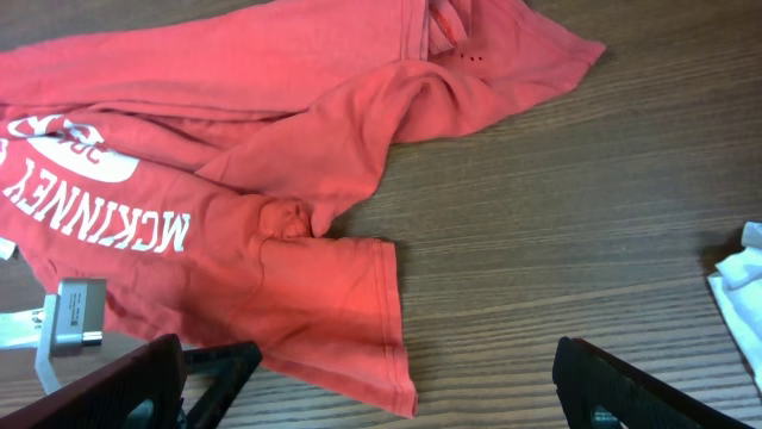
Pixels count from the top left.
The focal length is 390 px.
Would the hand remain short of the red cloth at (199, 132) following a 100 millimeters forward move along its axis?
Yes
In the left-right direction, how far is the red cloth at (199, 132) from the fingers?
About 154 millimeters to the left.
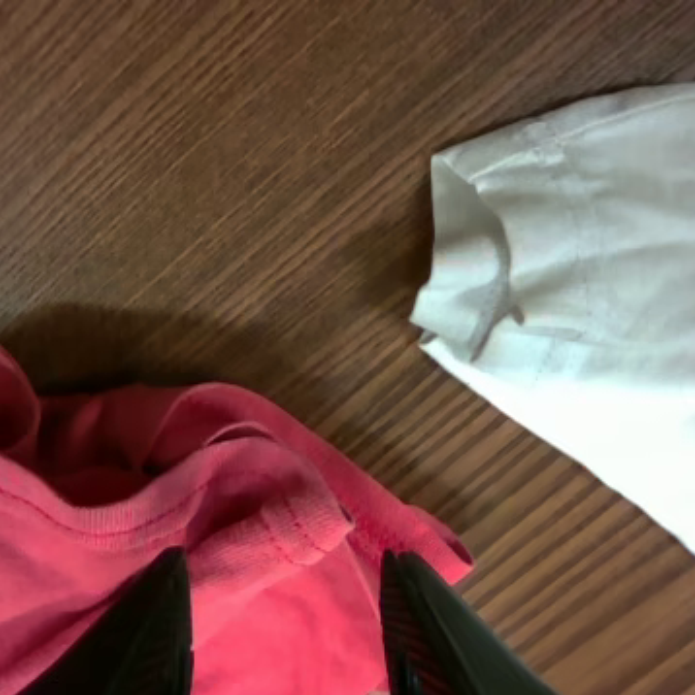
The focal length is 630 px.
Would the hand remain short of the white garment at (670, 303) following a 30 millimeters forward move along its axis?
Yes
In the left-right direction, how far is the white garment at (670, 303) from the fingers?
About 84 millimeters to the right.
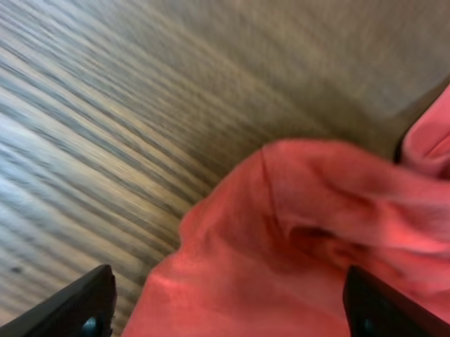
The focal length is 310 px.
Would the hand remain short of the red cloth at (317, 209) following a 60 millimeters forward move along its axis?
No
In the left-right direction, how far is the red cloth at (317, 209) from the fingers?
About 33 millimeters to the right.
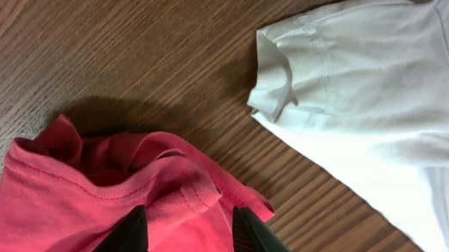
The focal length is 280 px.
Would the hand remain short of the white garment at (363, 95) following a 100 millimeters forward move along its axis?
No
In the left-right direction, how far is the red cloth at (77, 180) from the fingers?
About 55 millimeters to the left.
